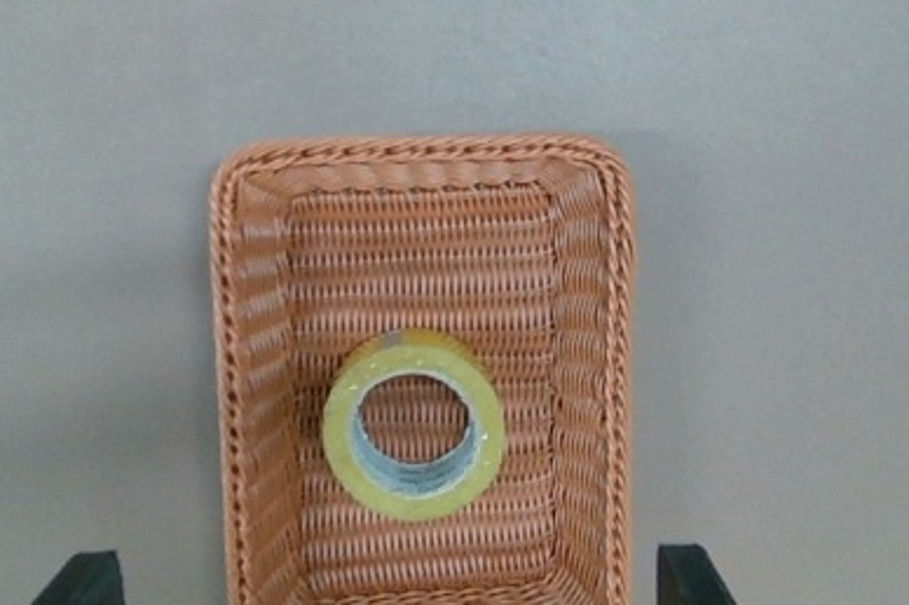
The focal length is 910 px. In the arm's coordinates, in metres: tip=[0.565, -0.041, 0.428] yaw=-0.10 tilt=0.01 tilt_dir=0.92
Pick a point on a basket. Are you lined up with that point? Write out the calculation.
Basket: pixel (483, 240)
Spot straight below the gripper: (425, 256)
Error right in the picture ≈ 0.037 m
Error up in the picture ≈ 0.010 m
Picture right, in the arm's axes = (cos(yaw), sin(yaw)) = (cos(-0.10), sin(-0.10)) = (0.995, -0.100)
Picture up, in the arm's axes = (-sin(yaw), cos(yaw)) = (0.100, 0.995)
Move = error right × picture right + error up × picture up = 0.037 × (0.995, -0.100) + 0.010 × (0.100, 0.995) = (0.038, 0.006) m
Goal = tip + move = (0.565, -0.041) + (0.038, 0.006) = (0.603, -0.035) m
Distance to move = √(0.038² + 0.006²) = 0.038 m
Lined up (within 0.02 m)? 0.038 ≥ 0.02, so no
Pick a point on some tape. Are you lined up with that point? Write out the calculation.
Tape: pixel (406, 488)
Spot straight below the gripper: (425, 256)
Error right in the picture ≈ -0.014 m
Error up in the picture ≈ -0.142 m
Picture right, in the arm's axes = (cos(yaw), sin(yaw)) = (cos(-0.10), sin(-0.10)) = (0.995, -0.100)
Picture up, in the arm's axes = (-sin(yaw), cos(yaw)) = (0.100, 0.995)
Move = error right × picture right + error up × picture up = -0.014 × (0.995, -0.100) + (-0.142) × (0.100, 0.995) = (-0.028, -0.140) m
Goal = tip + move = (0.565, -0.041) + (-0.028, -0.140) = (0.537, -0.181) m
Distance to move = √((-0.028)² + (-0.140)²) = 0.143 m
Lined up (within 0.02 m)? 0.143 ≥ 0.02, so no
